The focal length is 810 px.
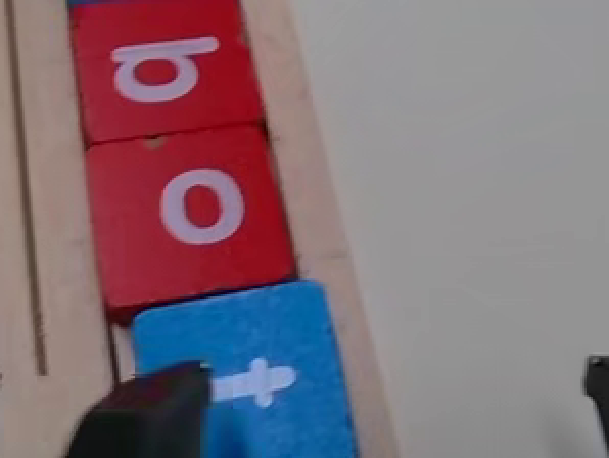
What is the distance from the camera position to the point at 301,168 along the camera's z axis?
0.158 metres

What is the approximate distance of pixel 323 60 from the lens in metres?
0.171

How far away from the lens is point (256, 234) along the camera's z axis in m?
0.141

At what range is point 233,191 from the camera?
145 mm

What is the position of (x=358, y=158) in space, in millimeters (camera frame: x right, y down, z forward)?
(11, -14, 163)

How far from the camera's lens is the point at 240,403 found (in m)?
0.126

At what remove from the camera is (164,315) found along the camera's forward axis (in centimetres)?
13.1

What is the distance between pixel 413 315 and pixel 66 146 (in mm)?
74

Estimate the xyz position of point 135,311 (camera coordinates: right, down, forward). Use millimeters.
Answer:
(-28, 14, 134)

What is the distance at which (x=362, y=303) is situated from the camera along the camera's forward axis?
0.148 m

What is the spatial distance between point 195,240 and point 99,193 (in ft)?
0.063

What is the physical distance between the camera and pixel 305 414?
0.126 m

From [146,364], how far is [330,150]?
60 mm

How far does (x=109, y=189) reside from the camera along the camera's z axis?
143mm

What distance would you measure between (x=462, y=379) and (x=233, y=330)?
0.045 m

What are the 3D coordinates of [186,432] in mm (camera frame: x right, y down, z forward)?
(-14, 24, 93)

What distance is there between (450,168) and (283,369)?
0.196 ft

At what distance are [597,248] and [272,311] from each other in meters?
0.071
